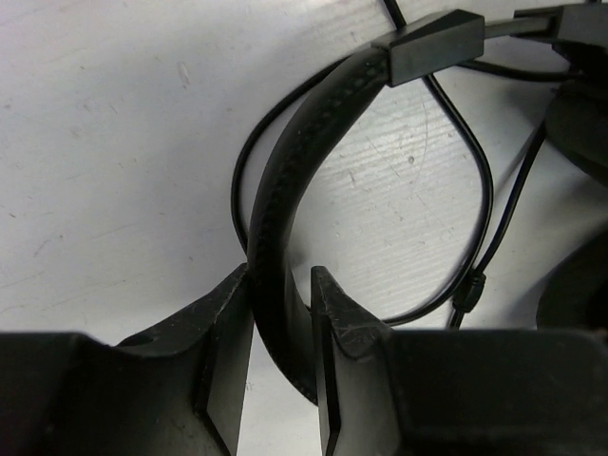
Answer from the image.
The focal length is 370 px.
Horizontal move in the image needed to bring the headphones at (444, 40) to the earcup at (577, 113): right.
Toward the earcup at (577, 113), the headphones at (444, 40) must move in the image in this vertical direction: down.
